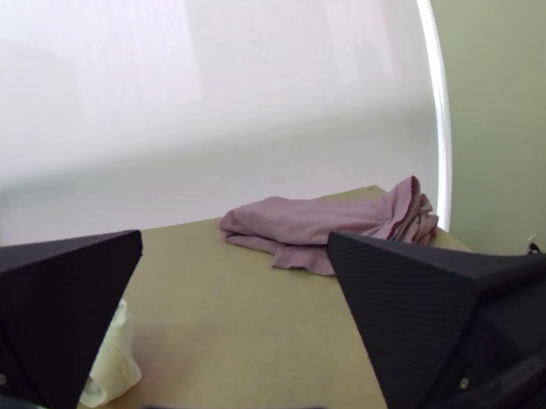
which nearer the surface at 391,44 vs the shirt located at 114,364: the shirt located at 114,364
